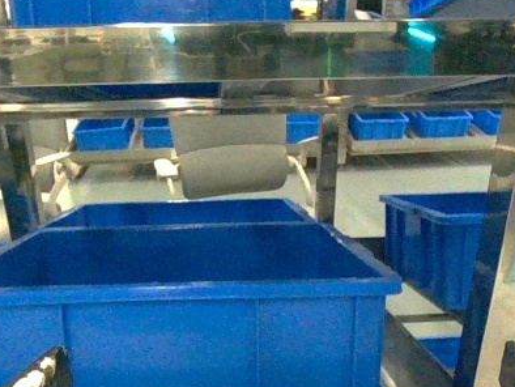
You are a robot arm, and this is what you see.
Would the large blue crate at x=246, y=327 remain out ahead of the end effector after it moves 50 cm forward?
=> No
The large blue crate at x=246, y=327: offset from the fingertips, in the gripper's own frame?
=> 0.8 cm left, then 26.5 cm down, then 32.8 cm forward
